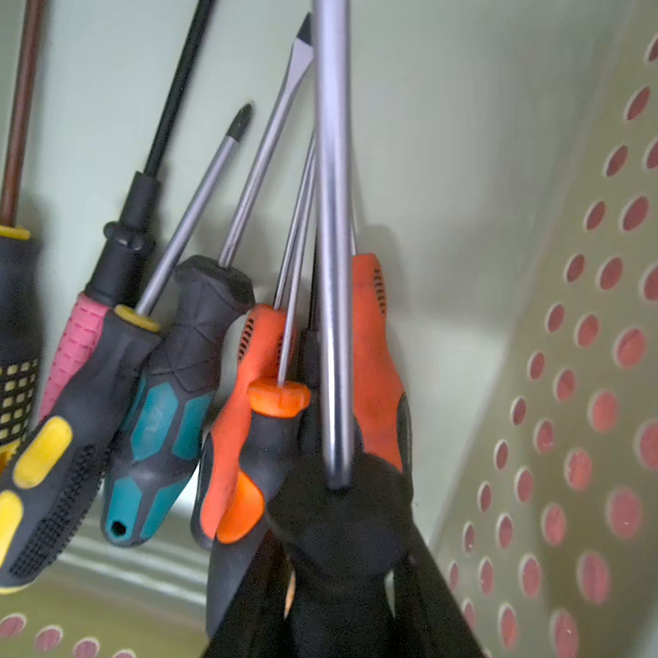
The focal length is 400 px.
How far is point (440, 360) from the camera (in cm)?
14.9
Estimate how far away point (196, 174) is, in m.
0.14
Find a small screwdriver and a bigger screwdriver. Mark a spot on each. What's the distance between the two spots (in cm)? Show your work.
Small screwdriver: at (277, 396), depth ≈ 12.5 cm
Bigger screwdriver: at (114, 284), depth ≈ 13.7 cm
Offset across the image ≈ 6.6 cm
Depth offset = 13.7 − 12.5 = 1.2 cm
Total distance = √(offset across the image² + depth offset²) = √(6.6² + 1.2²) = 6.7 cm
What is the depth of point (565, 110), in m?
0.13
